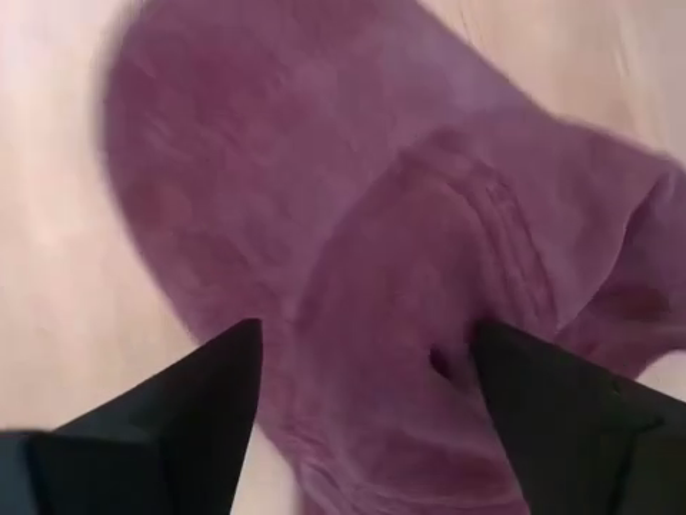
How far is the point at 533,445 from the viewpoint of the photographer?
0.082 metres

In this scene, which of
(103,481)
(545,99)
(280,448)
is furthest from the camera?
(545,99)

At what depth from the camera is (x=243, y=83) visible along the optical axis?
5.21 inches

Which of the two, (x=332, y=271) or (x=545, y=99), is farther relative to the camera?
(x=545, y=99)

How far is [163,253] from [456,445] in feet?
0.342

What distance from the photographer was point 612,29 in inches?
8.36

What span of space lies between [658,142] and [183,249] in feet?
0.684

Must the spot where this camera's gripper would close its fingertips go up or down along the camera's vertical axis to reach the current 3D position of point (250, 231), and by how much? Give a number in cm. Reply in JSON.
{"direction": "up", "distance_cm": 2.8}

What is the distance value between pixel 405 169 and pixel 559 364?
0.071 metres

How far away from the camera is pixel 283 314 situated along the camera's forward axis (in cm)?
13.6

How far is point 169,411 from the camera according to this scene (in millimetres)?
64

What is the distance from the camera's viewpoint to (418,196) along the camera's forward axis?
13.0 centimetres

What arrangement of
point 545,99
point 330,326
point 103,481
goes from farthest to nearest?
point 545,99 → point 330,326 → point 103,481

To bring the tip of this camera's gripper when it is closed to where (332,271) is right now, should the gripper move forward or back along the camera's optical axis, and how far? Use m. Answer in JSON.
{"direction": "forward", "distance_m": 0.022}

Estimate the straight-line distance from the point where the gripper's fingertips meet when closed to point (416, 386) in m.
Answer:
0.028

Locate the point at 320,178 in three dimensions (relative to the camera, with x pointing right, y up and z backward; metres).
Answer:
(-0.007, 0.023, -0.133)

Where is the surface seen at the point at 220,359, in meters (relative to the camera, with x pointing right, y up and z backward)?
(-0.022, -0.018, -0.082)

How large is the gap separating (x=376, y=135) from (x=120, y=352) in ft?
0.349

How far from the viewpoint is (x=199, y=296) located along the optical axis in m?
0.143

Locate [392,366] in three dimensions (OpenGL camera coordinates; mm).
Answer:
(13, -30, -129)

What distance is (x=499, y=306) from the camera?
12.8cm

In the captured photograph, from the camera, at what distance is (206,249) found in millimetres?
139

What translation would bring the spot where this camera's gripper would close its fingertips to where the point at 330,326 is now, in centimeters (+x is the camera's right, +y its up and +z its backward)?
(-1.0, 0.1, -2.1)

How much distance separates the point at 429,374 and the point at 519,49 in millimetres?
149

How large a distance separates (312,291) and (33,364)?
3.61 inches

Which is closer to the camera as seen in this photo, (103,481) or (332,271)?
(103,481)

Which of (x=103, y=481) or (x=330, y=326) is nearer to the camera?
(x=103, y=481)
